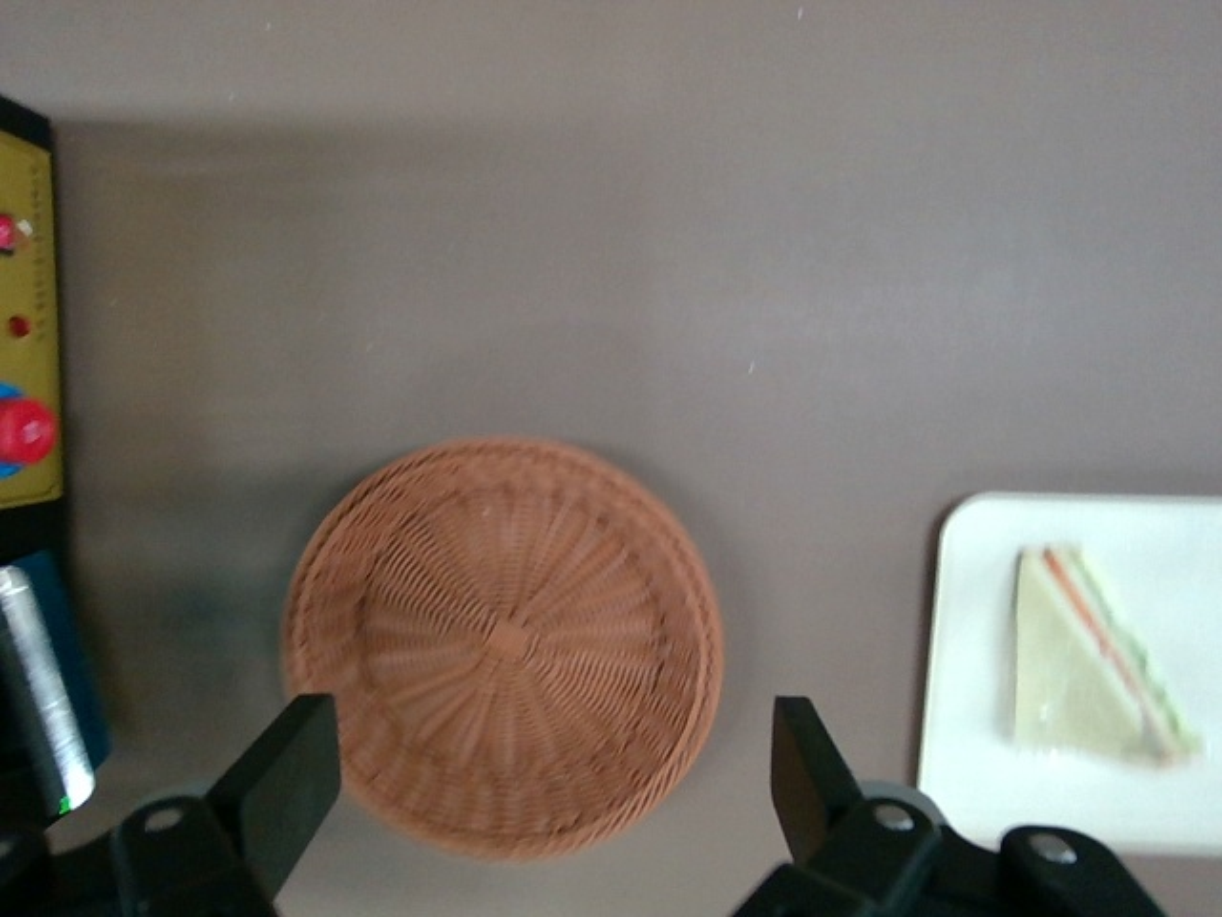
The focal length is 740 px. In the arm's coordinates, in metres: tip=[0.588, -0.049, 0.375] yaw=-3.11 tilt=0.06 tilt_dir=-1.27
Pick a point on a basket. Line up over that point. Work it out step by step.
Basket: pixel (506, 640)
Going straight down, the gripper lands at: (602, 496)
Gap right in the image ≈ -0.070 m
Gap up in the image ≈ -0.108 m
Image right, in the arm's axes = (cos(yaw), sin(yaw)) = (cos(-3.11), sin(-3.11)) = (-1.000, -0.032)
Image up, in the arm's axes = (-sin(yaw), cos(yaw)) = (0.032, -1.000)
Move = gap right * image right + gap up * image up = -0.070 * (-1.000, -0.032) + (-0.108) * (0.032, -1.000) = (0.067, 0.110) m
Target = tip + move = (0.588, -0.049) + (0.067, 0.110) = (0.655, 0.061) m
Length of the move = sqrt(0.067^2 + 0.110^2) = 0.129 m
Lined up to begin with (within 0.02 m)? 0.129 >= 0.02, so no
